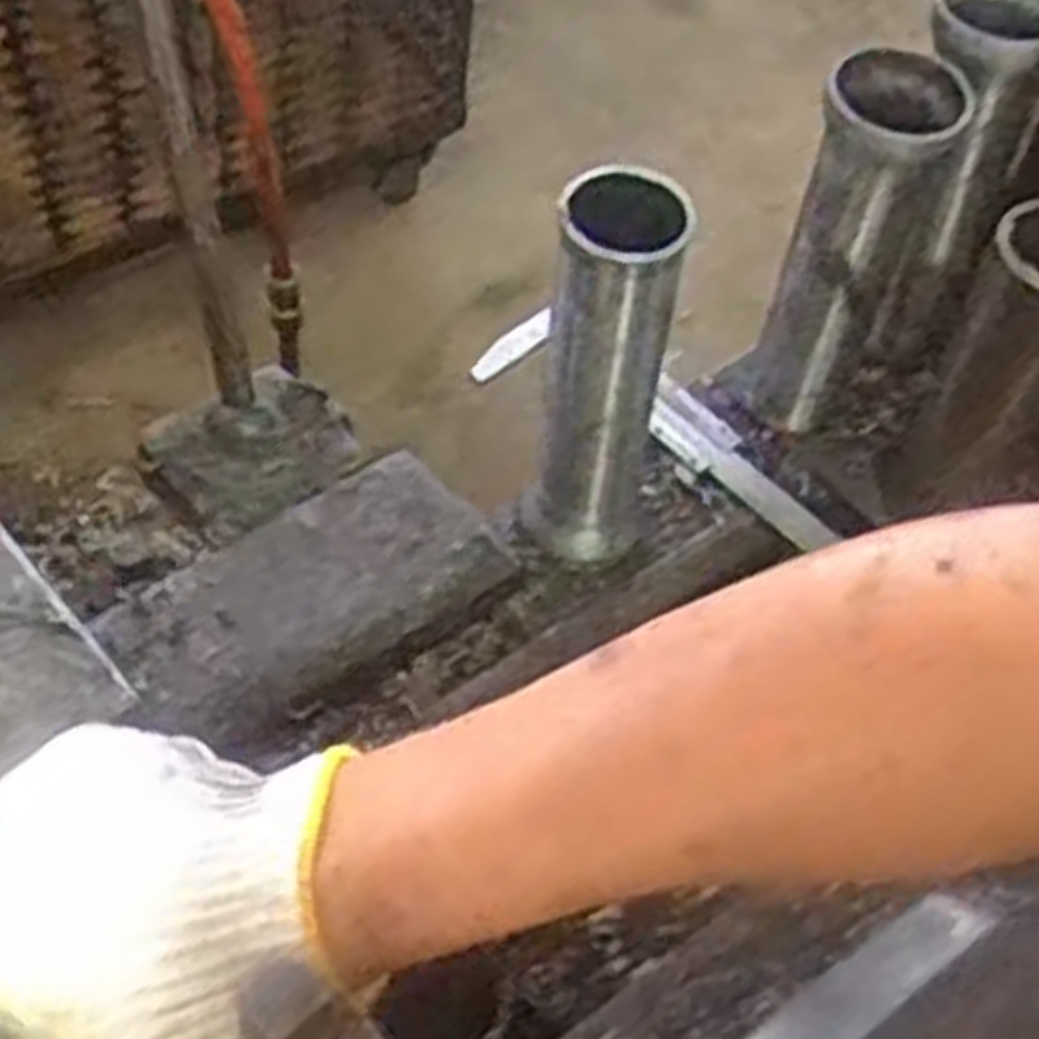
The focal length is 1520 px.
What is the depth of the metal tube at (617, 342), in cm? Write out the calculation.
Edge pixels: (635, 165), (562, 561)
True size ~ 17.0 cm
Size in the image = sqrt((635 - 562)**2 + (561 - 165)**2) = 403 px
Distance = focal length * true size / size in the image = 1520 * 17.0 / 403 = 64.1 cm
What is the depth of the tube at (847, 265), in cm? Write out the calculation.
Edge pixels: (907, 49), (800, 436)
True size ~ 18.4 cm
Size in the image = sqrt((907 - 800)**2 + (436 - 49)**2) = 402 px
Distance = focal length * true size / size in the image = 1520 * 18.4 / 402 = 69.6 cm
